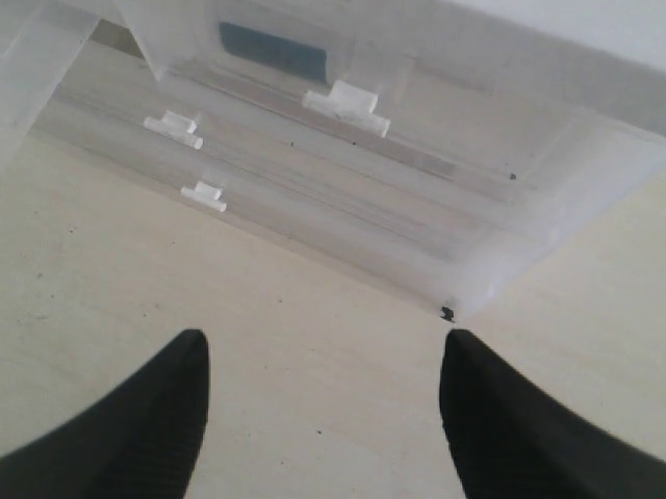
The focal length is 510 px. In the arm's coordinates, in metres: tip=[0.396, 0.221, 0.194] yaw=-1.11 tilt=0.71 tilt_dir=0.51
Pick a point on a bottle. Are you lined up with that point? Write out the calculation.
Bottle: at (271, 47)
Spot straight below the gripper: (334, 394)
Error right in the image ≈ -0.020 m
Error up in the image ≈ 0.102 m
Image right, in the arm's axes = (cos(yaw), sin(yaw)) = (cos(-1.11), sin(-1.11)) = (0.445, -0.896)
Image up, in the arm's axes = (-sin(yaw), cos(yaw)) = (0.896, 0.445)
Move = error right × image right + error up × image up = -0.020 × (0.445, -0.896) + 0.102 × (0.896, 0.445) = (0.082, 0.063) m
Target = tip + move = (0.396, 0.221) + (0.082, 0.063) = (0.478, 0.284) m
Length of the move = √(0.082² + 0.063²) = 0.103 m
Lined up (within 0.02 m)? 0.103 ≥ 0.02, so no
